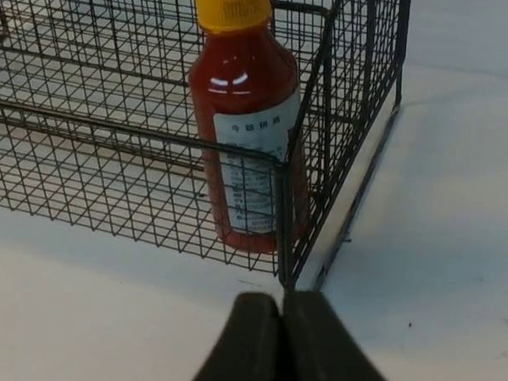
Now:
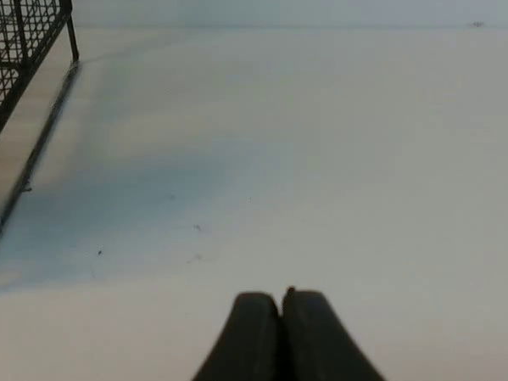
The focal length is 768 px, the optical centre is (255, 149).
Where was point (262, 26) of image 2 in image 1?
out of view
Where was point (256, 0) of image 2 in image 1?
out of view
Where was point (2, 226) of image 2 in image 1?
[325, 274]
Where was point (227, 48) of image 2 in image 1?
out of view
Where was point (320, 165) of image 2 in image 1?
out of view
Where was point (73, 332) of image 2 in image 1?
out of view
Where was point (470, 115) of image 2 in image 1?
out of view
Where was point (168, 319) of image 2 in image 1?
out of view
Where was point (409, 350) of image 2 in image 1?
out of view
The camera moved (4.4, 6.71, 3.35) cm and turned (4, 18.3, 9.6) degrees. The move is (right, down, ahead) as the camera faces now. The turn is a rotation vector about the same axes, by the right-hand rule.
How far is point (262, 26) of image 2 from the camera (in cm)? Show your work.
Match in image 1: out of view, so can't triangulate
Depth by eye: about 59.1 cm
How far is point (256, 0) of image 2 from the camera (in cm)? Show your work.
Match in image 1: out of view, so can't triangulate
Depth by eye: about 58.0 cm
